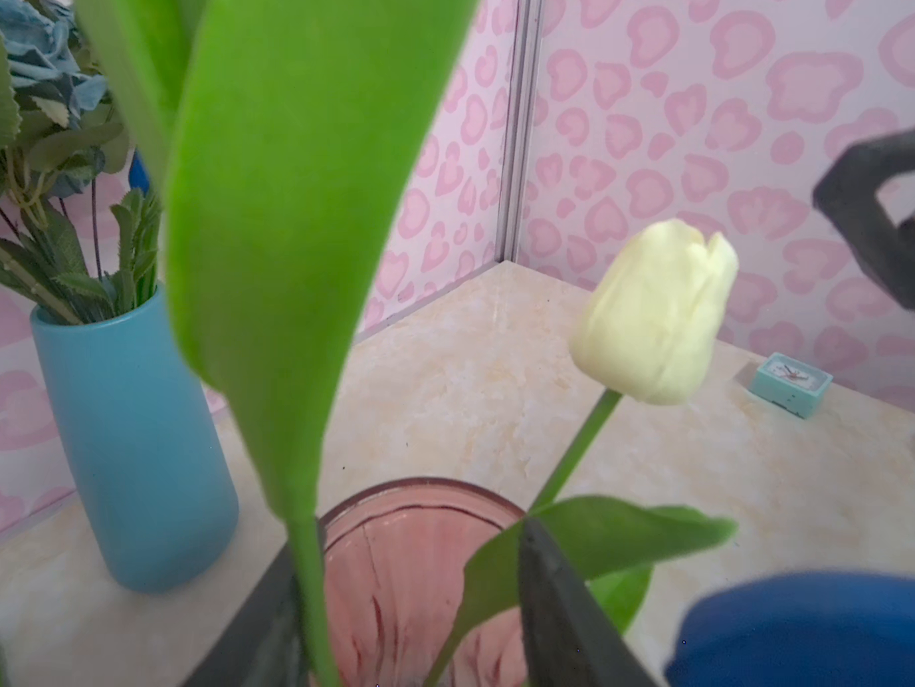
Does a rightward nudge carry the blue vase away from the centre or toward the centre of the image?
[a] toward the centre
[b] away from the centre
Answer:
[a]
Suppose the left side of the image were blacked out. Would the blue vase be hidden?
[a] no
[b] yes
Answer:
[b]
